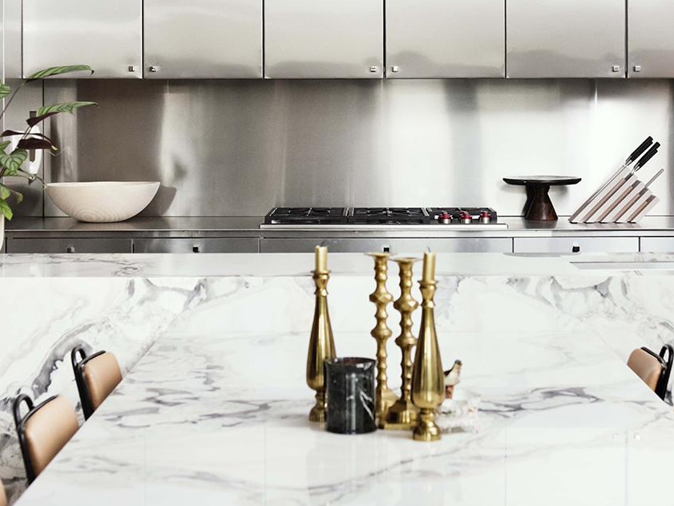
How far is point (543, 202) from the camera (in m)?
4.016
